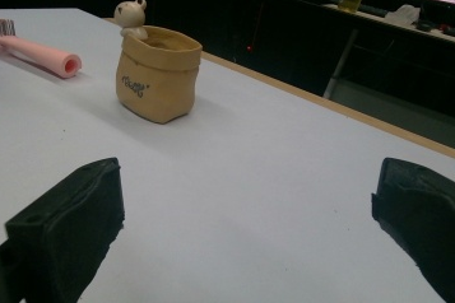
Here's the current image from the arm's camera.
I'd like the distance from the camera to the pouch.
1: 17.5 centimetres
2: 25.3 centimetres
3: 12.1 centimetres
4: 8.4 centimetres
2: 25.3 centimetres
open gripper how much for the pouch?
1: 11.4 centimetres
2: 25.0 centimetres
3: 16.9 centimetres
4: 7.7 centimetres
4: 7.7 centimetres
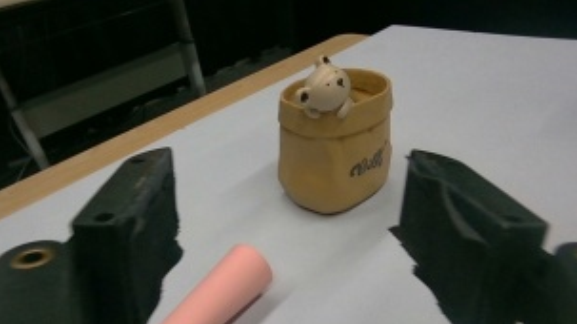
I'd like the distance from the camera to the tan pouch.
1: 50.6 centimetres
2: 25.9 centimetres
2: 25.9 centimetres
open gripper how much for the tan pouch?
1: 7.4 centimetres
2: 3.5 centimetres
1: 7.4 centimetres
